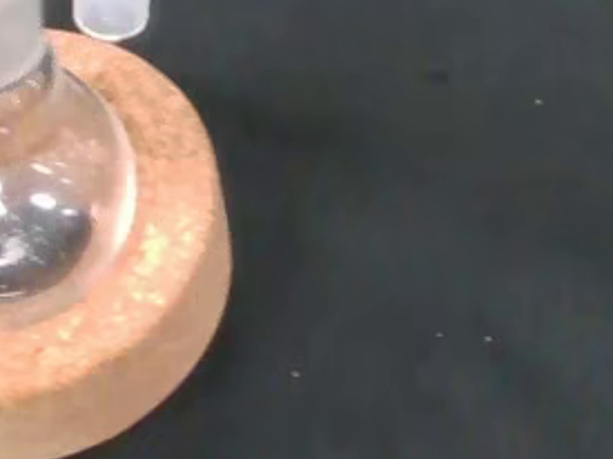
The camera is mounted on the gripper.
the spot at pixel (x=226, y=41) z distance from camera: 30.4 centimetres
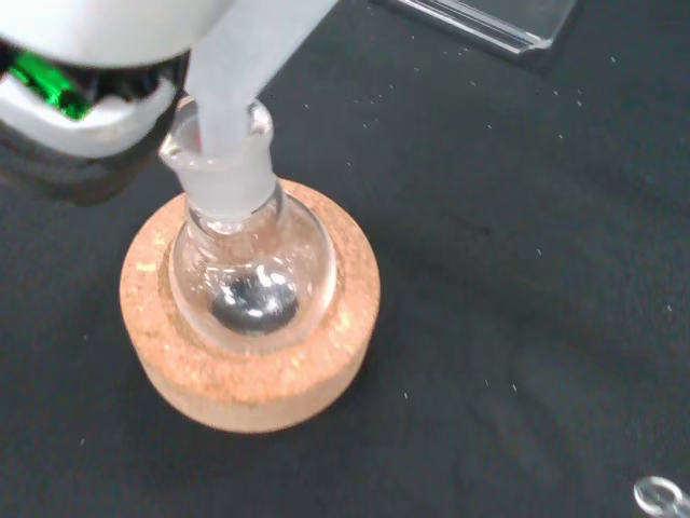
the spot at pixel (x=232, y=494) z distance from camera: 19.9 centimetres
